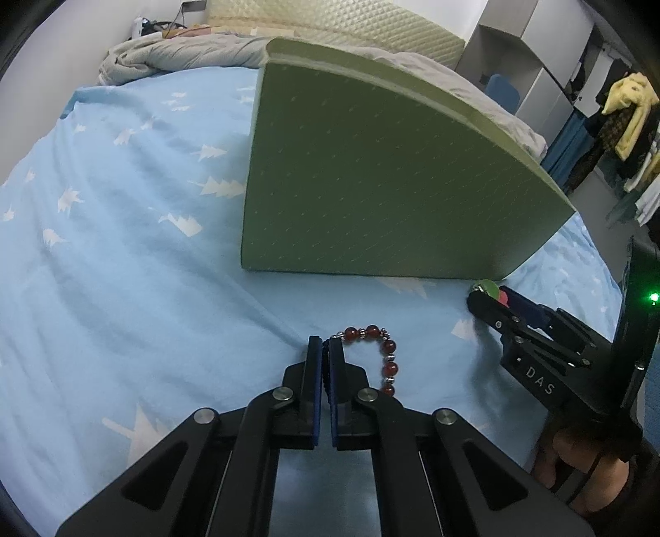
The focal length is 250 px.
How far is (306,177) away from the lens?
0.095 m

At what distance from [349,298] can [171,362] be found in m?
0.104

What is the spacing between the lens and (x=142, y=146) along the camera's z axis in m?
0.184

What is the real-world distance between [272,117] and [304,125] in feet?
0.038

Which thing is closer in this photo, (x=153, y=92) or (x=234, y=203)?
(x=234, y=203)

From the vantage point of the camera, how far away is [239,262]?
14.3 cm

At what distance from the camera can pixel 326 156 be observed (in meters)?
0.088

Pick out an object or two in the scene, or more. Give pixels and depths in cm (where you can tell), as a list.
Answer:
- red bead bracelet (386,349)
- green dotted box (383,186): 10.5 cm
- grey blanket (185,53)
- bed (123,248): 12.5 cm

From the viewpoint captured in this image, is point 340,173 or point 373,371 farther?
point 373,371

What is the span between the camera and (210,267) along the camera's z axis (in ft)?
0.444

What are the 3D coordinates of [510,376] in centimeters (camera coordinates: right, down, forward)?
(14.0, 7.4, 14.3)

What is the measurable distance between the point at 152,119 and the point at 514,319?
0.415 m

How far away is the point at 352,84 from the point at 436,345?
14.6cm

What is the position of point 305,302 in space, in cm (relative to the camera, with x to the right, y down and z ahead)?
(-1.0, 1.4, 14.1)

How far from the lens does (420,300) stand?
0.162 meters

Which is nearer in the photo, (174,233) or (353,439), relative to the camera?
(353,439)

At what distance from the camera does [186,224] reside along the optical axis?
148mm

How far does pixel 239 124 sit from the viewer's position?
0.241 meters
